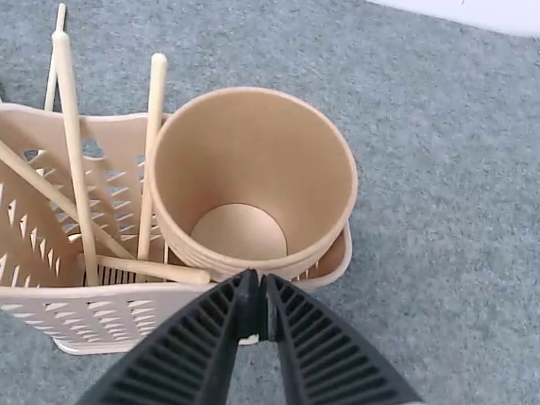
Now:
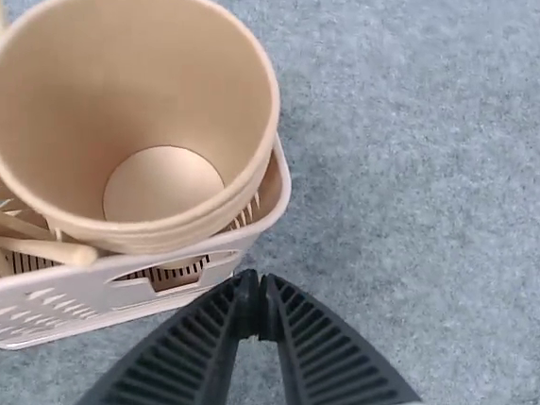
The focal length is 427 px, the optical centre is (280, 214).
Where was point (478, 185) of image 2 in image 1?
[505, 283]
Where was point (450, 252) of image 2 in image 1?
[472, 342]
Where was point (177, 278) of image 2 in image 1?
hidden
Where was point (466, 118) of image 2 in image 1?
[501, 220]
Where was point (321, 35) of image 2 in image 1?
[377, 128]
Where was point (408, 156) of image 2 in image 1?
[442, 245]
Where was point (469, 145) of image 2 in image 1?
[501, 245]
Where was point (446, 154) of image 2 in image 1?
[478, 249]
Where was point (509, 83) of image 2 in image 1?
out of view
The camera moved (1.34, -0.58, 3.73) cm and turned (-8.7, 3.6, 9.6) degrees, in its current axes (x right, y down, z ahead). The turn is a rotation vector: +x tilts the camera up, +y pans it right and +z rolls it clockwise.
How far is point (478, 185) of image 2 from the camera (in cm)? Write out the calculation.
In image 1: (505, 283)
Lens distortion: small
Without the rotation = (505, 283) rotated by (8.7, -3.6, -9.6) degrees = (473, 182)
Parallax in x = 473 - 478 = -5 px, too small to triangulate
Estimated depth ~ 35.0 cm
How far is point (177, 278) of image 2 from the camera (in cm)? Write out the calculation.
In image 1: hidden, so can't triangulate
Estimated depth ~ 21.6 cm
